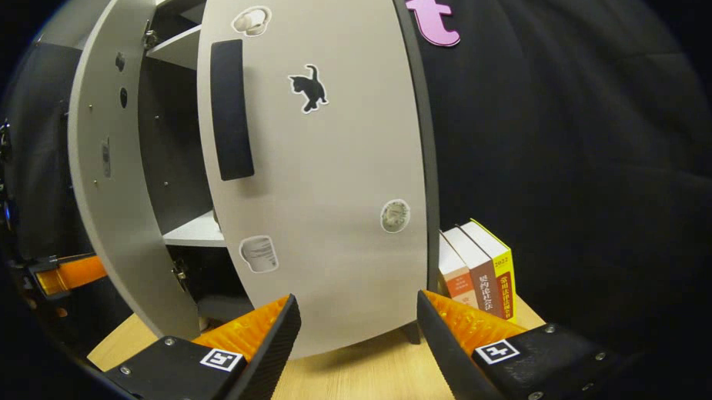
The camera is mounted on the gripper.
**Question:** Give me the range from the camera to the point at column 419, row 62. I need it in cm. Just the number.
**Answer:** 27.5

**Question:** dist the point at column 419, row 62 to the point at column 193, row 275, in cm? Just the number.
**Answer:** 67.9

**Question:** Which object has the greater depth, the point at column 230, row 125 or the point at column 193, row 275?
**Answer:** point at column 193, row 275

